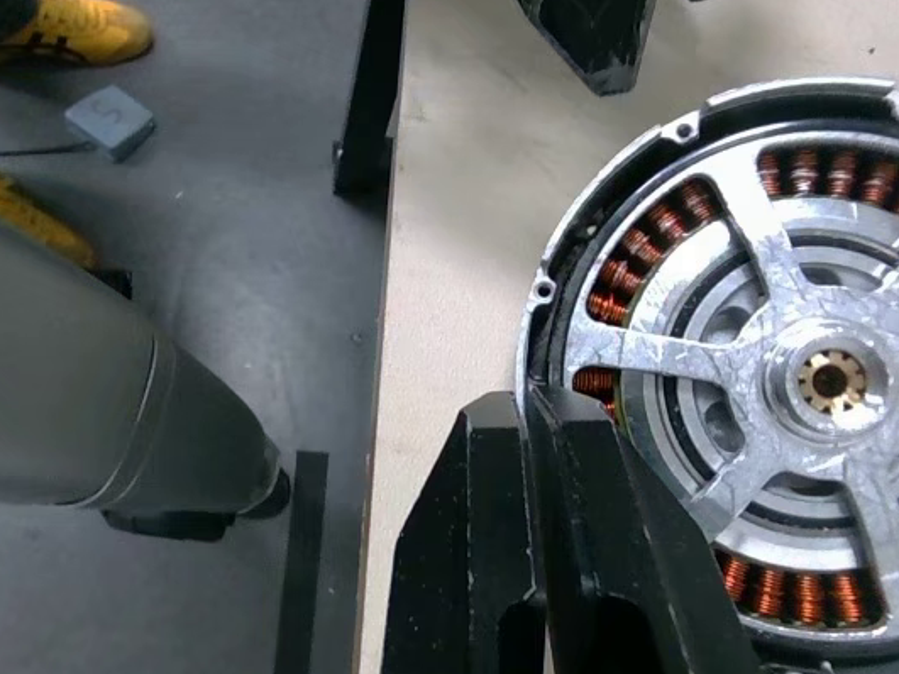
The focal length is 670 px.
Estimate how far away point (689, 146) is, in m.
0.110
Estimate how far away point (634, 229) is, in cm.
11.0
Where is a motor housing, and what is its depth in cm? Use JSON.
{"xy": [630, 283], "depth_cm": 11.0}
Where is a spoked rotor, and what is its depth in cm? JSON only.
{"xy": [835, 383], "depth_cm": 10.0}
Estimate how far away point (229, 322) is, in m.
0.798
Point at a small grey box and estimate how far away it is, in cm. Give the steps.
Pixel: (112, 117)
Endpoints: (82, 99), (142, 143)
Apparent span = √((142 - 82)² + (143 - 99)²) = 74 px
True span ≈ 8.8 cm
Depth = focal length × true span / apparent span = 670 × 8.8 / 74 = 79.7 cm
